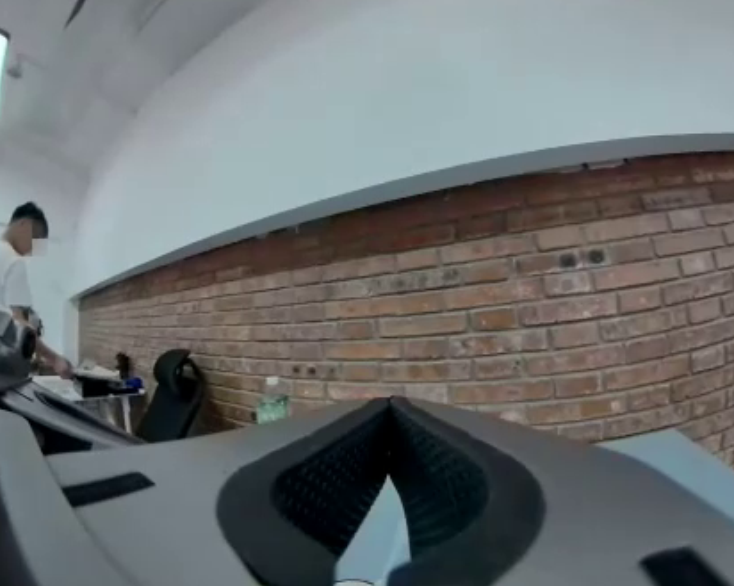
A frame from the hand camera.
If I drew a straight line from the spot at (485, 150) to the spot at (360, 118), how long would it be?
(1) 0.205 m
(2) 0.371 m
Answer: 2
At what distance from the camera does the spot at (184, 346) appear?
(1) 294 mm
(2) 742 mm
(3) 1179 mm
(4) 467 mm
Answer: 3
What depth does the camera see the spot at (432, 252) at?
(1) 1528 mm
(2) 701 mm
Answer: 2
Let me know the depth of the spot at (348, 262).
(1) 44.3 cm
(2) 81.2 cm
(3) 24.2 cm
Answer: 2
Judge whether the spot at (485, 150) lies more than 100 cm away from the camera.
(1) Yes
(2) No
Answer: 2
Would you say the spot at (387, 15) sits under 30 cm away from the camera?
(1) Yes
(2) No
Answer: 2
